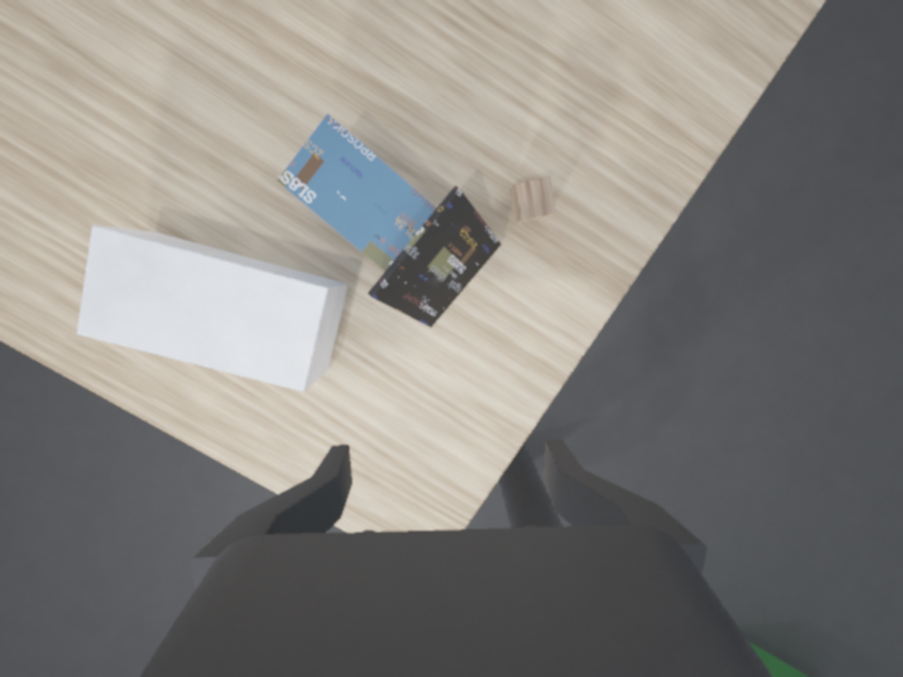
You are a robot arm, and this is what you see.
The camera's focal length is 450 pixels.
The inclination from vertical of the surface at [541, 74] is 90°.
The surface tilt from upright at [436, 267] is 32°.
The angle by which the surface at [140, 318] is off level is 0°.
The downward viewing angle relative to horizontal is 81°.
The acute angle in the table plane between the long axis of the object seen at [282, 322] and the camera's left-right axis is 15°.
